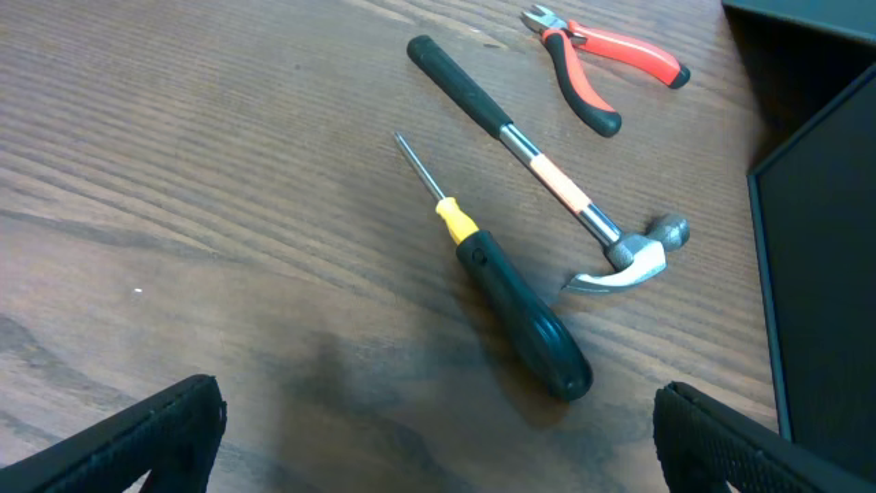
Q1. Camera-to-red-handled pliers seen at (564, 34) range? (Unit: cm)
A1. around 26.9 centimetres

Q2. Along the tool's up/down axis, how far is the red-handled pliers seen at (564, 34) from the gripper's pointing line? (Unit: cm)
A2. up 7.0 centimetres

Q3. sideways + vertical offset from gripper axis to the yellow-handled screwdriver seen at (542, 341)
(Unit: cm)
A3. right 3.9 centimetres, then down 3.4 centimetres

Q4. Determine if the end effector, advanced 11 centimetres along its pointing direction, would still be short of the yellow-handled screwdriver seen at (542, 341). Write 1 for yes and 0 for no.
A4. 0

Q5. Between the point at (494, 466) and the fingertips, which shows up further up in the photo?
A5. the fingertips

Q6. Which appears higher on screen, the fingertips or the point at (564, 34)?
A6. the point at (564, 34)

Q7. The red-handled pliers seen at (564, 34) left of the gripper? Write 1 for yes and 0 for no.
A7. 0

